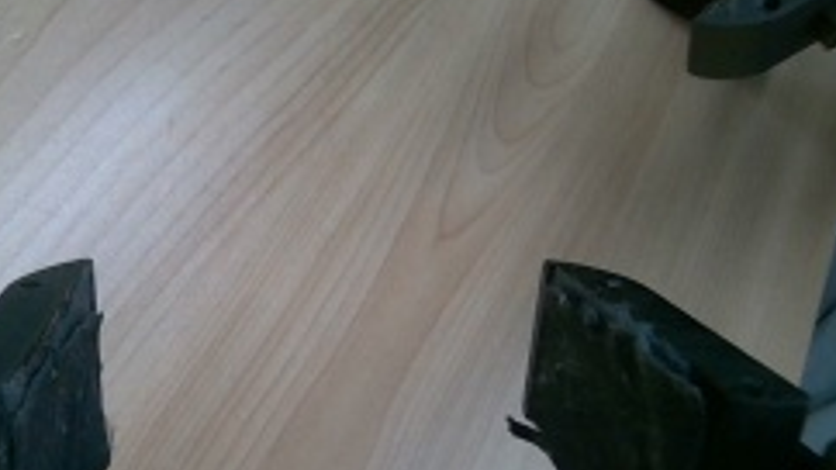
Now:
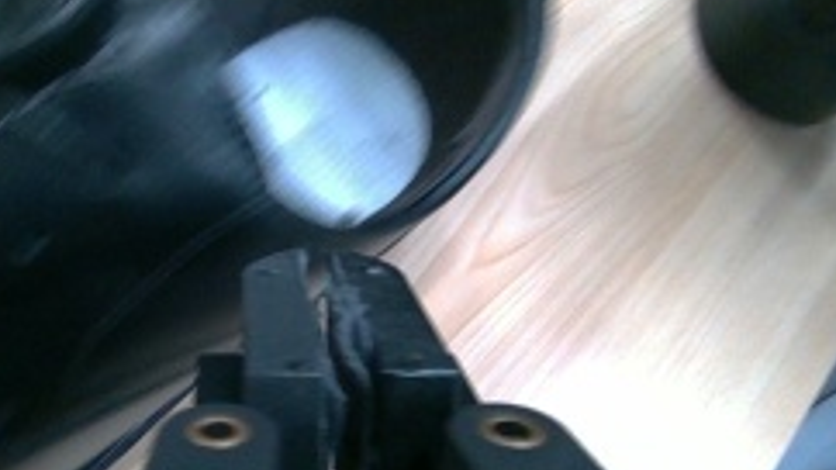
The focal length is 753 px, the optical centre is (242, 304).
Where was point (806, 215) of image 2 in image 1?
[766, 119]
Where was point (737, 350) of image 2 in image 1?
[731, 276]
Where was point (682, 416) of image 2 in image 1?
hidden
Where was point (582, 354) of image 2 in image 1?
hidden
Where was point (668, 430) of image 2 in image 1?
hidden
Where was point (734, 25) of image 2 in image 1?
out of view
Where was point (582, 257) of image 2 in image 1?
[551, 208]
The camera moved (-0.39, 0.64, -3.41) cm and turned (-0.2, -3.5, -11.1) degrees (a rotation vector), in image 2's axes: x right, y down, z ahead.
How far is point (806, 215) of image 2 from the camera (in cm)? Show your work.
Same point in image 1: (766, 119)
Lens distortion: small
With the camera's turn undone = (766, 119) rotated by (0.2, 3.5, 11.1) degrees = (866, 221)
Parallax in x = 866 - 806 = 60 px
Pixels from centre = 866 - 242 = 624 px
Depth = (focal length · move right - pixels from centre · move ahead) / parallax = (753 · (-0.39) - 624 · (-3.41)) / 60 = (-293.67 - (-2127.84)) / 60 = 1834.17 / 60 = 30.6 cm
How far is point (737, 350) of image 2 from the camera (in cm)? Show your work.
Same point in image 1: (731, 276)
Lens distortion: small
With the camera's turn undone = (731, 276) rotated by (0.2, 3.5, 11.1) degrees = (795, 375)
Parallax in x = 795 - 737 = 58 px
Pixels from centre = 795 - 242 = 553 px
Depth = (focal length · move right - pixels from centre · move ahead) / parallax = (753 · (-0.39) - 553 · (-3.41)) / 58 = (-293.67 - (-1885.73)) / 58 = 1592.06 / 58 = 27.4 cm
